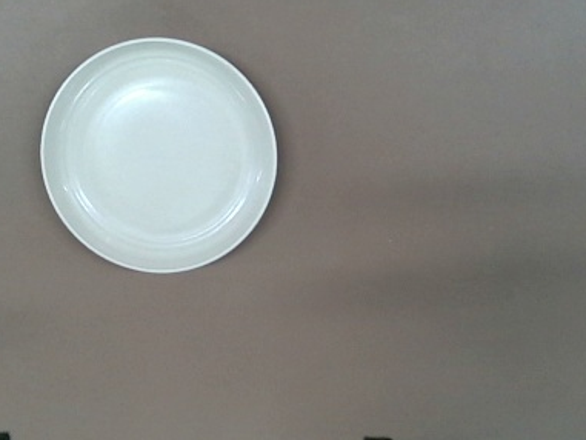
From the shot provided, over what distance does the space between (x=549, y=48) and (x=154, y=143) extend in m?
0.35

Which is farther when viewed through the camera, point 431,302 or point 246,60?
point 431,302

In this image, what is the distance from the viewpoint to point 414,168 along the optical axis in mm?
543

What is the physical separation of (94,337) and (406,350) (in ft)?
0.99

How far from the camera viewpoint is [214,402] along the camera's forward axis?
579mm

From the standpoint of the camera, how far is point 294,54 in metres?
0.51

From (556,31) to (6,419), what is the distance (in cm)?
62.1

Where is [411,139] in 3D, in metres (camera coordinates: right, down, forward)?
(0.102, -0.071, 0.536)

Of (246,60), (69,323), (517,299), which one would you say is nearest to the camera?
(246,60)

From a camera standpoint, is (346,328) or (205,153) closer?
(205,153)

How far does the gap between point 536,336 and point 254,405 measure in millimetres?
280

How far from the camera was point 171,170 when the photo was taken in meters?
0.52

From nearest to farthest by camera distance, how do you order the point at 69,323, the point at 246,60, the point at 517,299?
1. the point at 246,60
2. the point at 69,323
3. the point at 517,299

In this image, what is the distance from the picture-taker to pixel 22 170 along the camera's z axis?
19.96 inches

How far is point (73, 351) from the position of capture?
1.814 feet

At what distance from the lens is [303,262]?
55.3cm

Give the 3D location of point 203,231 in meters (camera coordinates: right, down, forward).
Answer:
(-0.081, 0.010, 0.529)

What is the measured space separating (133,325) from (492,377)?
354 mm

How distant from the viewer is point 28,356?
550 mm

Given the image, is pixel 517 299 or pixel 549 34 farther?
pixel 517 299

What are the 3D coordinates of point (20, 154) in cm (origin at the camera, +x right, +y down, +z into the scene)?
(-24.0, -5.8, 50.4)

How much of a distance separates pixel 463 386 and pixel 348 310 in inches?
5.66

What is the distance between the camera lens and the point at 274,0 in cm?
49.7
